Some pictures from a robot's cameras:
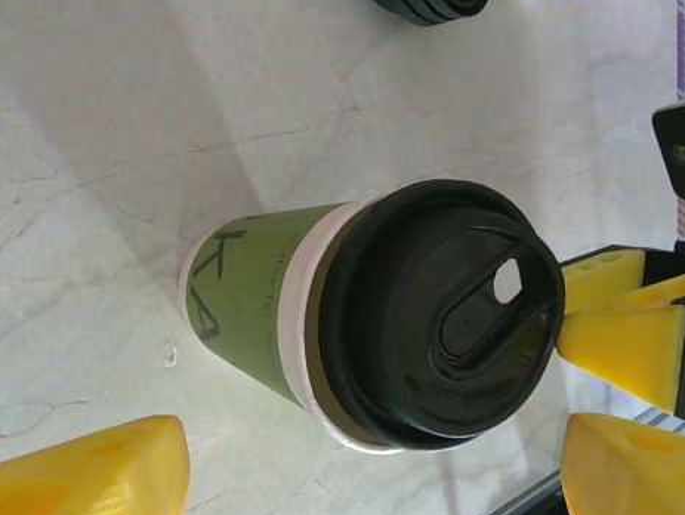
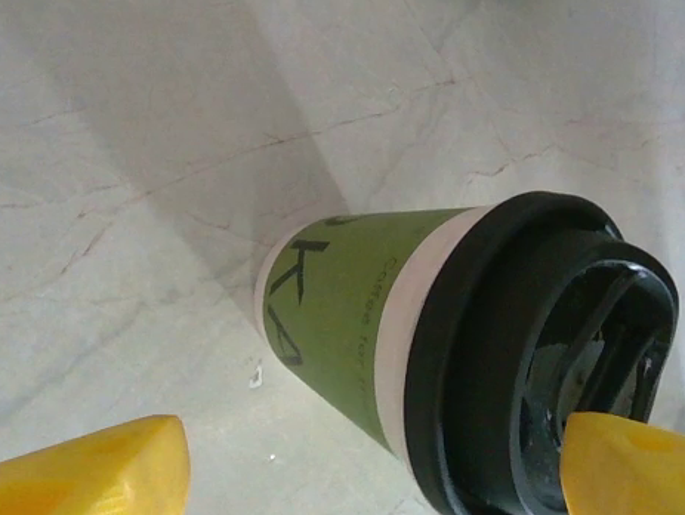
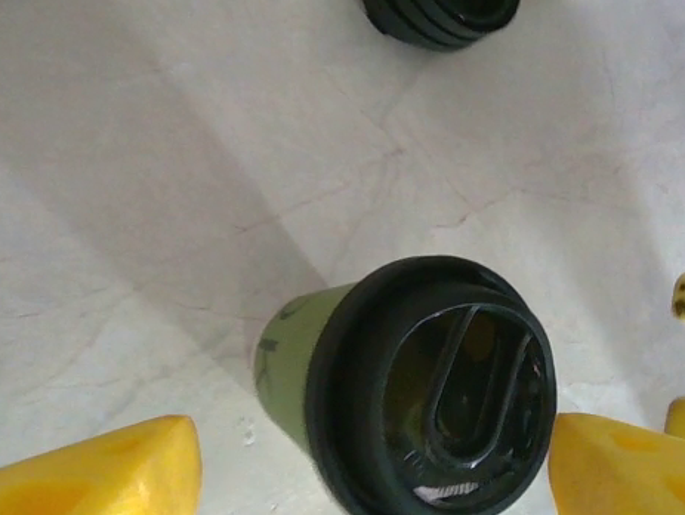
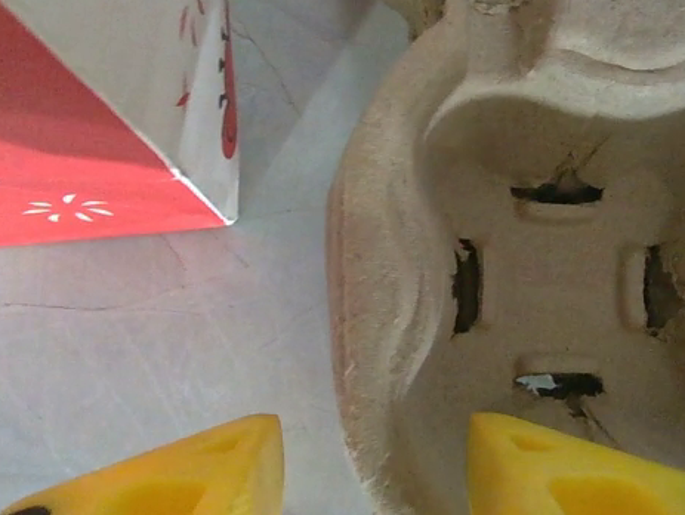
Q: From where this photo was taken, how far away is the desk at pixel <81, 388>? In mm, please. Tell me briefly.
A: Approximately 161 mm.
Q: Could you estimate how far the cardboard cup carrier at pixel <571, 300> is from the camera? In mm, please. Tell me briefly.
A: It's about 138 mm away.
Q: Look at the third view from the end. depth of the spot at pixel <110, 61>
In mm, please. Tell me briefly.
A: Its depth is about 189 mm.
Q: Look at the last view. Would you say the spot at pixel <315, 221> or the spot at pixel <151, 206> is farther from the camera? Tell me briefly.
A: I'd go with the spot at pixel <315, 221>.
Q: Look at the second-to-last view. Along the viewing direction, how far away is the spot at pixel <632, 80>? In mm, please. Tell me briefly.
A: The camera is 400 mm from the spot at pixel <632, 80>.
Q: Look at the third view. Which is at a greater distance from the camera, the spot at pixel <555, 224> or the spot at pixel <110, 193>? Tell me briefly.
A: The spot at pixel <555, 224> is further.
